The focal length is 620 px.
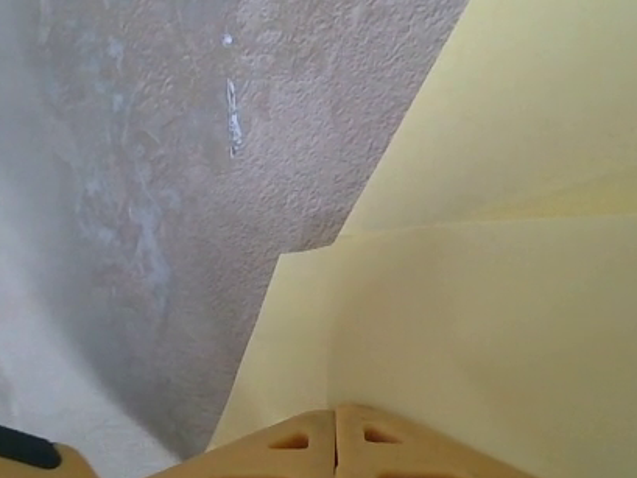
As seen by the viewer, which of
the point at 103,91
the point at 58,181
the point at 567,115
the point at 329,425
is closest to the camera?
the point at 567,115

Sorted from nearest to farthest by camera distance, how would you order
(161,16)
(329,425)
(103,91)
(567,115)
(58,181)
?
(567,115) → (329,425) → (161,16) → (103,91) → (58,181)

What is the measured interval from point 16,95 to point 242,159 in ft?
0.309

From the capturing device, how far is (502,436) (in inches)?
2.87

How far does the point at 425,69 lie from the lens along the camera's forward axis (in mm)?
70

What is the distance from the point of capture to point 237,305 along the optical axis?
10.9cm

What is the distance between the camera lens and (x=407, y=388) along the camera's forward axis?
8.3 centimetres

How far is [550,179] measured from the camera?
6.2cm

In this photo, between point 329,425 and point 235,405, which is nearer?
point 329,425

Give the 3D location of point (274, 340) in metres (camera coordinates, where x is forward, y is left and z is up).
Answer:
(0.102, 0.007, -0.017)

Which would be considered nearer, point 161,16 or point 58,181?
point 161,16

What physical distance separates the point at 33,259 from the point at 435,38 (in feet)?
0.492

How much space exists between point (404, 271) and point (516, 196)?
1.9cm

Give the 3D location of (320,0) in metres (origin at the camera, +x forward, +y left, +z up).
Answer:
(0.079, 0.000, 0.031)

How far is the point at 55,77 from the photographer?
0.141 metres

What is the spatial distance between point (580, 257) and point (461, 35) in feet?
0.087

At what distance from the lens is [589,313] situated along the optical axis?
0.203 feet

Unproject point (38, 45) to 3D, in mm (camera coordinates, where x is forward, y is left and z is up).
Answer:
(144, 66, 45)

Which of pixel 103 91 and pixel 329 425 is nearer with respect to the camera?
pixel 329 425

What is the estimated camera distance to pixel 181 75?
105mm

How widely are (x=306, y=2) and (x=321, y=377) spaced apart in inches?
2.15

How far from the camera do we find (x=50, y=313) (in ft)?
0.588
